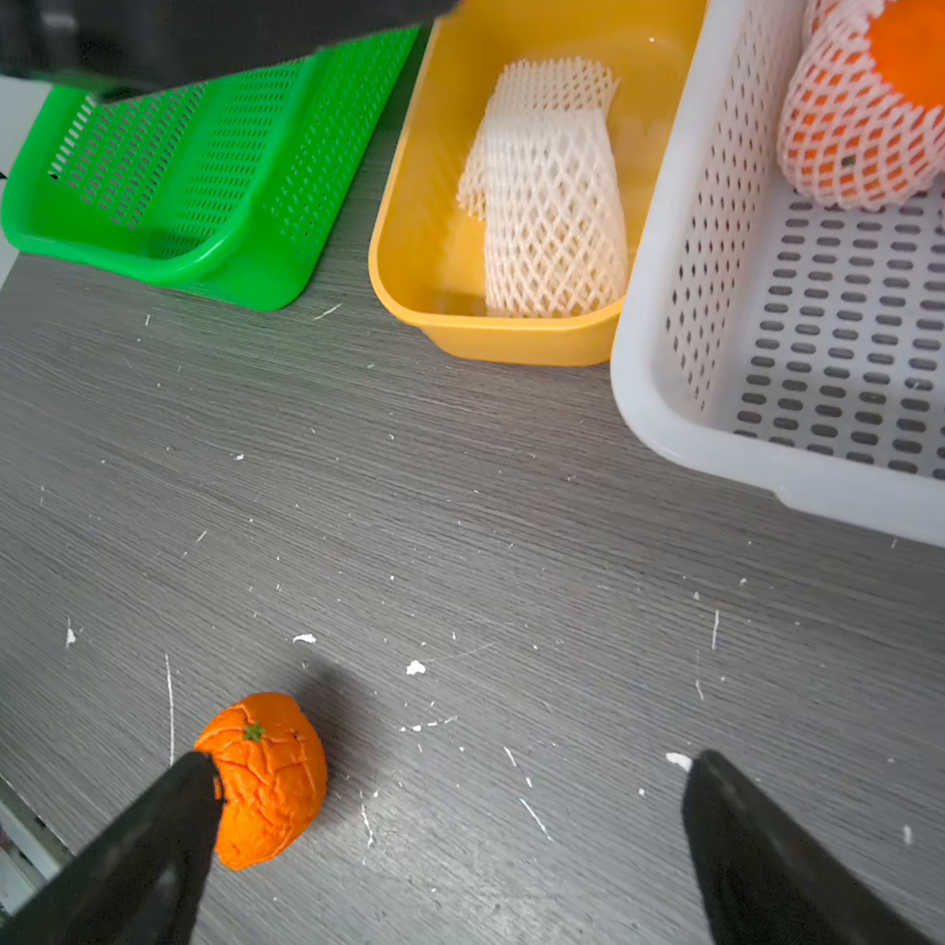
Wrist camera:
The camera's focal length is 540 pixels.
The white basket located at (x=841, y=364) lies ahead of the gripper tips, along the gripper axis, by 0.188 m.
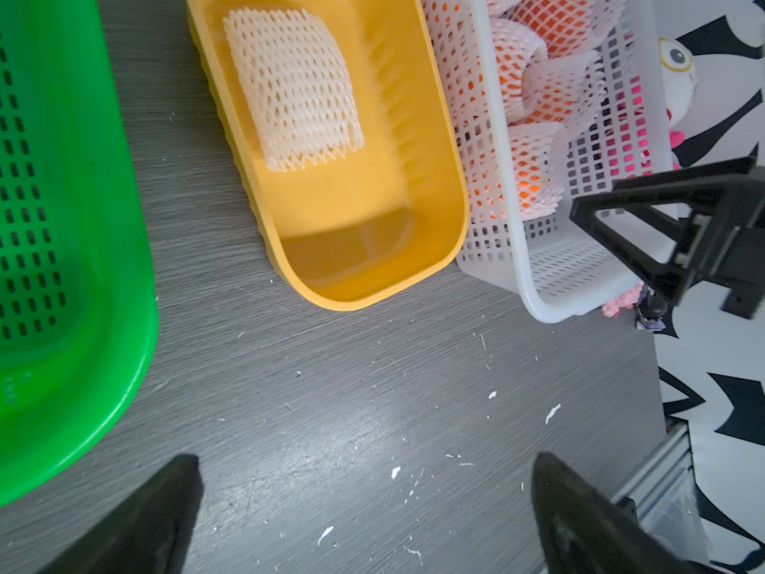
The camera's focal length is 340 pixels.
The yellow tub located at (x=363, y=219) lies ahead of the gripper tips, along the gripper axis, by 0.224 m.
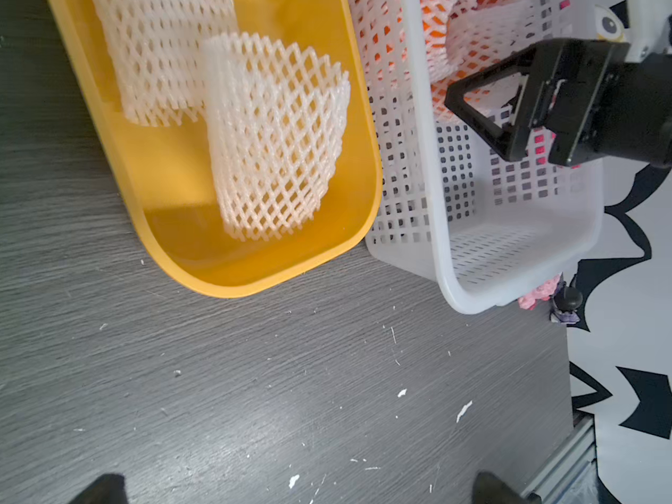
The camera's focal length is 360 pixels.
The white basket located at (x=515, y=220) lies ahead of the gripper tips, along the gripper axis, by 0.315 m.
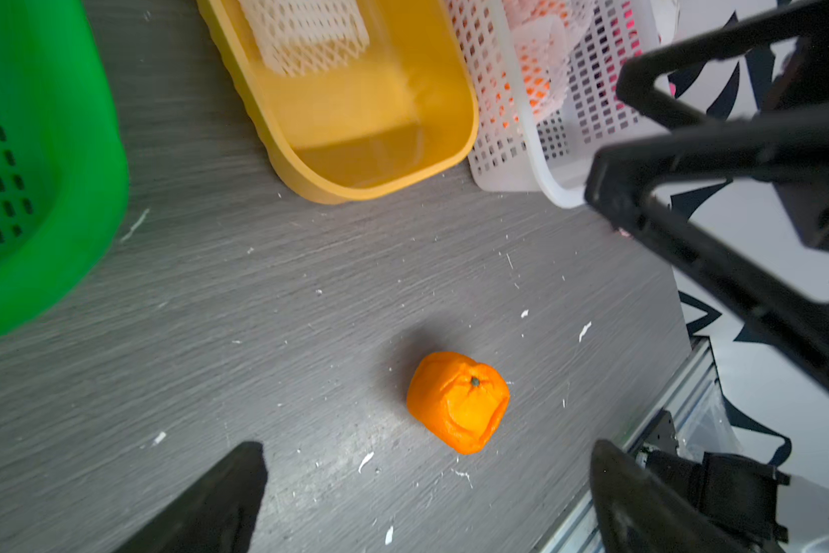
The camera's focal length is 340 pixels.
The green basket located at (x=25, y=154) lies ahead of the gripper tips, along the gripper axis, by 0.117 m.
